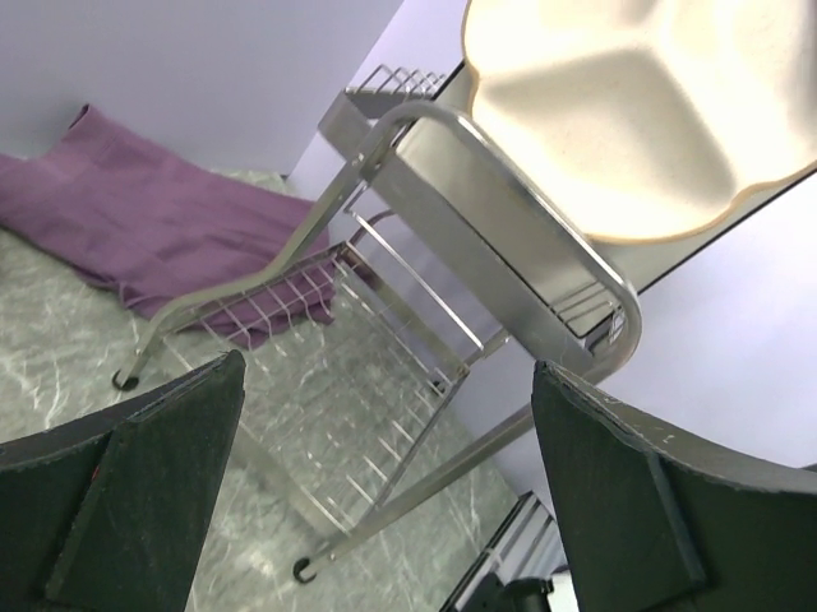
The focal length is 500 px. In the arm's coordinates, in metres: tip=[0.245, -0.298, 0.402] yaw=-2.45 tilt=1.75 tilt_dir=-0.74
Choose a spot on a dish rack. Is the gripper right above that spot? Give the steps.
Dish rack: pixel (485, 217)
Going straight down, the gripper lands: below the picture
Error right in the picture: about 0.070 m
Error up in the picture: about 0.188 m
Picture right, in the arm's axes = (cos(yaw), sin(yaw)) = (cos(-2.45), sin(-2.45)) = (-0.770, -0.638)
Picture up, in the arm's axes = (-sin(yaw), cos(yaw)) = (0.638, -0.770)
Move = error right * picture right + error up * picture up = 0.070 * (-0.770, -0.638) + 0.188 * (0.638, -0.770) = (0.066, -0.189) m
New position = tip + move = (0.245, -0.298) + (0.066, -0.189) = (0.311, -0.487) m
Length of the move = sqrt(0.066^2 + (-0.189)^2) = 0.200 m
Lined up (within 0.02 m)? 0.200 >= 0.02, so no
